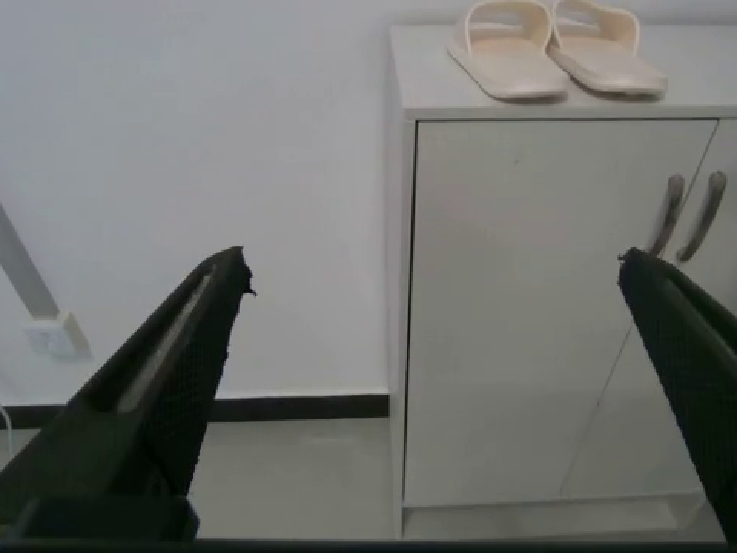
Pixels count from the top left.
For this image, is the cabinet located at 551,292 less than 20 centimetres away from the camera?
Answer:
no
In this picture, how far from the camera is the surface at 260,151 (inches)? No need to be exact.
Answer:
Approximately 24 inches.
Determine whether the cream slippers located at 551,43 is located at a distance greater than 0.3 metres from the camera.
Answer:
yes
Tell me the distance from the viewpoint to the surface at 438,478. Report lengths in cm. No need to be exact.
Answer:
I'd say 64 centimetres.
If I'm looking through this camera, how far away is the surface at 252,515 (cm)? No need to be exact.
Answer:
I'd estimate 80 centimetres.
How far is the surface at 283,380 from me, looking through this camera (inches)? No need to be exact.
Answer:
I'd say 34 inches.
